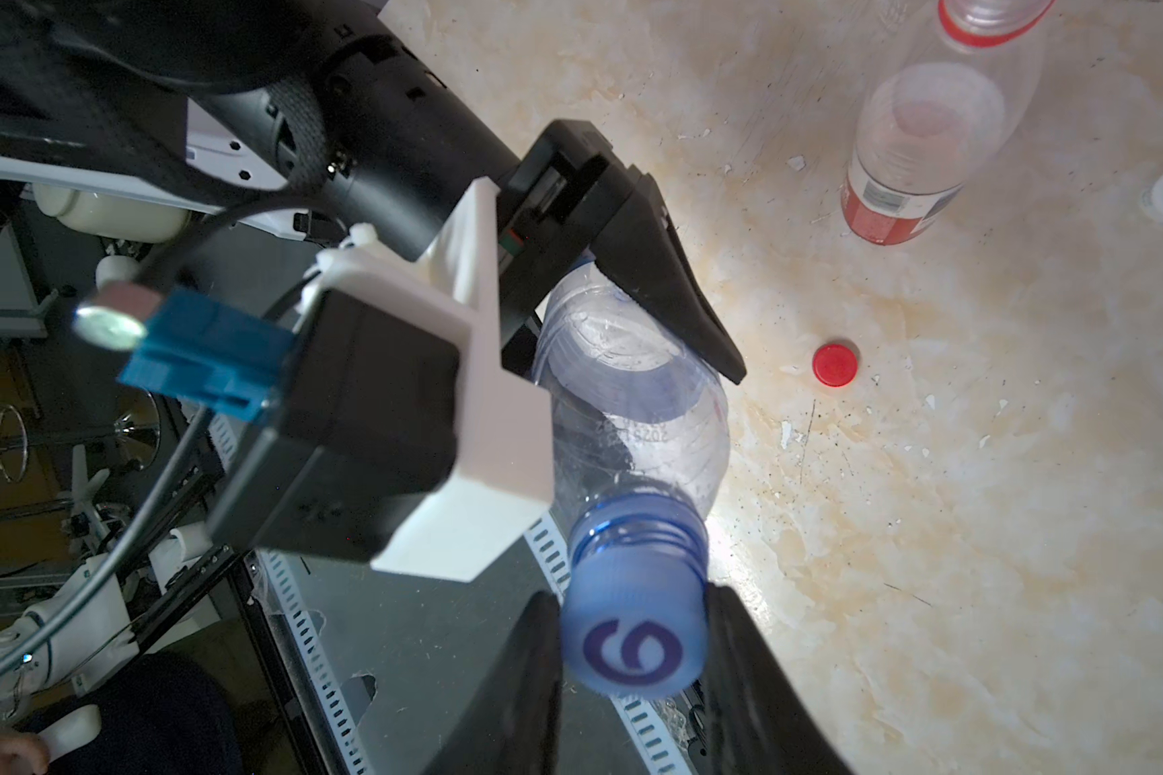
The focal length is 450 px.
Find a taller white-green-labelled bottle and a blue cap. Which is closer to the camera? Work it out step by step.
Taller white-green-labelled bottle: pixel (957, 70), depth ≈ 16.4 cm
Blue cap: pixel (634, 625), depth ≈ 8.2 cm
Comparison: 8.2 < 16.4
Answer: blue cap
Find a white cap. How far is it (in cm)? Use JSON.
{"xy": [1159, 201], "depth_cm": 28.2}
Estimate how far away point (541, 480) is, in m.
0.08
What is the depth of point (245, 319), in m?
0.07
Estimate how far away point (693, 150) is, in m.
0.39
